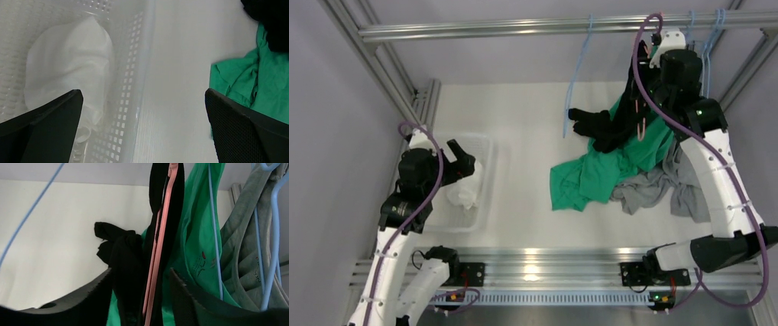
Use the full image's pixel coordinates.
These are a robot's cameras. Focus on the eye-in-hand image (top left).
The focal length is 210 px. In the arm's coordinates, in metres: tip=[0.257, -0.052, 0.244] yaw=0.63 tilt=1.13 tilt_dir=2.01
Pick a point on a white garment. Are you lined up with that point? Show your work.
White garment: at (72, 66)
Where the gripper would land, going straight down: (97, 104)
Error right in the image ≈ -0.039 m
Error up in the image ≈ 0.050 m
Image right, in the arm's axes = (cos(yaw), sin(yaw)) = (cos(0.63), sin(0.63)) = (0.808, 0.589)
Image up, in the arm's axes = (-sin(yaw), cos(yaw)) = (-0.589, 0.808)
Move = error right × image right + error up × image up = -0.039 × (0.808, 0.589) + 0.050 × (-0.589, 0.808) = (-0.061, 0.017) m
Goal = tip + move = (0.257, -0.052) + (-0.061, 0.017) = (0.196, -0.035) m
Distance to move = √((-0.061)² + 0.017²) = 0.063 m
Lined up (within 0.02 m)? 0.063 ≥ 0.02, so no
